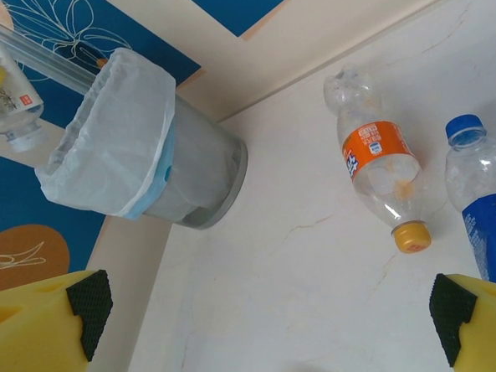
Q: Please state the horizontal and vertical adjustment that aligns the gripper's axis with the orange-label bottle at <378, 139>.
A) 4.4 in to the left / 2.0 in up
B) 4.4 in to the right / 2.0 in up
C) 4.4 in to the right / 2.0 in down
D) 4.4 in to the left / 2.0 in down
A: C) 4.4 in to the right / 2.0 in down
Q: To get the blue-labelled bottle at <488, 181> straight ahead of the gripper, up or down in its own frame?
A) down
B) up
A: A) down
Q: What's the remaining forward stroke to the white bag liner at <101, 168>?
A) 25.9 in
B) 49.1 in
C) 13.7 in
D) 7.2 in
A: C) 13.7 in
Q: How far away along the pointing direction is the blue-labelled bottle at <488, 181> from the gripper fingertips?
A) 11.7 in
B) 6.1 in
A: B) 6.1 in
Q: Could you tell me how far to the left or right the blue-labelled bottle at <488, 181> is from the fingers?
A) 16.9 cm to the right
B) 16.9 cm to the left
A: A) 16.9 cm to the right
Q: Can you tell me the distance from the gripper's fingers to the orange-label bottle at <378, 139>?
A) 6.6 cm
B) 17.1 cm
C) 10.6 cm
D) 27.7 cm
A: D) 27.7 cm
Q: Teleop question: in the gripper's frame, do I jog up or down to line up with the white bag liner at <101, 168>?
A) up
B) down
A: B) down
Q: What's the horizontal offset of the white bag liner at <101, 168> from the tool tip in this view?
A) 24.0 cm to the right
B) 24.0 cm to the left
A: B) 24.0 cm to the left
